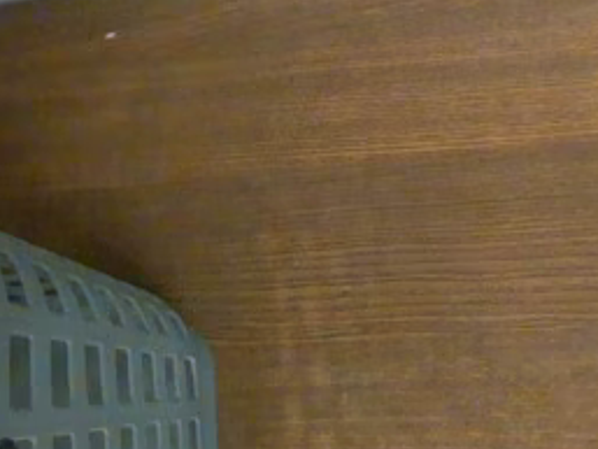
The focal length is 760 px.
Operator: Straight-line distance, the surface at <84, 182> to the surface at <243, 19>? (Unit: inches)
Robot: roughly 6 inches
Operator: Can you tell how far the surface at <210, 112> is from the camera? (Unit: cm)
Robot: About 50 centimeters.
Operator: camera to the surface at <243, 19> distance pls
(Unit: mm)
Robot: Estimated at 508 millimeters.
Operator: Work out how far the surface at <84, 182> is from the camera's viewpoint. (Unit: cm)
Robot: 53 centimeters from the camera.
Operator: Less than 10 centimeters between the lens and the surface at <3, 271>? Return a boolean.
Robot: false
